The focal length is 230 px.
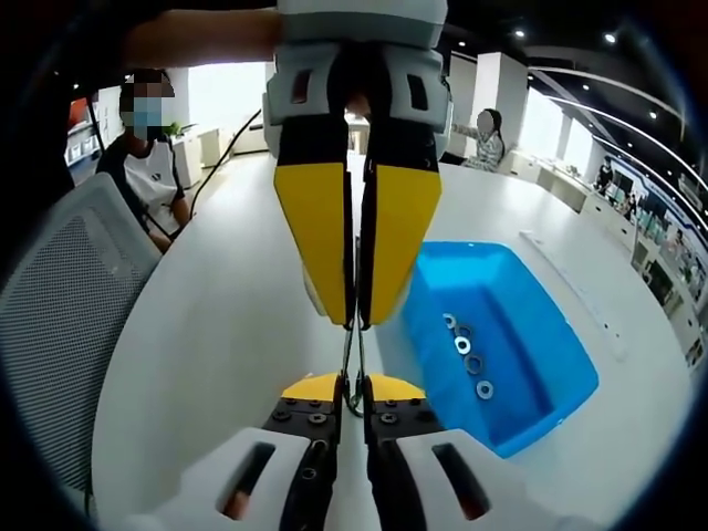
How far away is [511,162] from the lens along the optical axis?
8.777 ft

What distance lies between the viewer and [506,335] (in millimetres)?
175

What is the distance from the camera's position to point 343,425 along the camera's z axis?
0.121m

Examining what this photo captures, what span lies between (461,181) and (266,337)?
1.914 feet

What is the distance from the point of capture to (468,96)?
2940mm

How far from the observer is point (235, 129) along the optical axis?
3.205 m

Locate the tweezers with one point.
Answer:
(362, 351)

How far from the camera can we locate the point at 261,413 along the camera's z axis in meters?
0.121

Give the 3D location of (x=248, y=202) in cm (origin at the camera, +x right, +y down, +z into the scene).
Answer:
(-18.2, -11.4, 35.5)

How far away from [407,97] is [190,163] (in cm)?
348.1

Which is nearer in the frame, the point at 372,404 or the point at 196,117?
the point at 372,404

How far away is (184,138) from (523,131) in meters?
5.582

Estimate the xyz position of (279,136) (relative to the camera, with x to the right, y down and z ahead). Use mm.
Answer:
(-26, -46, 68)

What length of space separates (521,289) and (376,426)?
188 millimetres

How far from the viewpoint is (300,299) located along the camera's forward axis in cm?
20.2

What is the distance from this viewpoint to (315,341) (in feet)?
0.557

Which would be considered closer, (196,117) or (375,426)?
(375,426)

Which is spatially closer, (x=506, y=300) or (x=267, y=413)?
(x=267, y=413)
